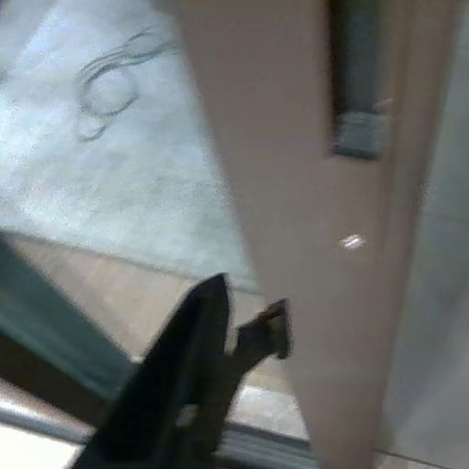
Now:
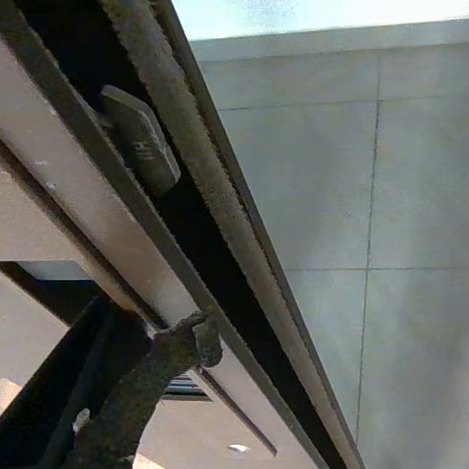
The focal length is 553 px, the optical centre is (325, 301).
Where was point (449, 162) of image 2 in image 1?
out of view
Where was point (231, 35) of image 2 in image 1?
out of view
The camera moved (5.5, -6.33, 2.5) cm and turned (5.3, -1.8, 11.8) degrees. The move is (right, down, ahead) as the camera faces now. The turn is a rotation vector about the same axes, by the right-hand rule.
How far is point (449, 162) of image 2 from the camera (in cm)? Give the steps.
In image 1: out of view, so can't triangulate
Estimated depth ~ 146.7 cm
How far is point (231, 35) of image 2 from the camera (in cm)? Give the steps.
In image 1: out of view, so can't triangulate
Estimated depth ~ 175.9 cm
